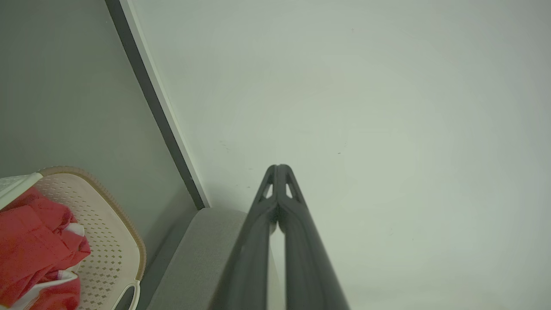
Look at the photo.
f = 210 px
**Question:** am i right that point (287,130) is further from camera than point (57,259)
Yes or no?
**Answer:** yes

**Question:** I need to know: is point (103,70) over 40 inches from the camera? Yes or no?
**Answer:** no

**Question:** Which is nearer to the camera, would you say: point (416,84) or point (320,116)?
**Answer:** point (416,84)

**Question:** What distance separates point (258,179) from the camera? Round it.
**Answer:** roughly 28 inches

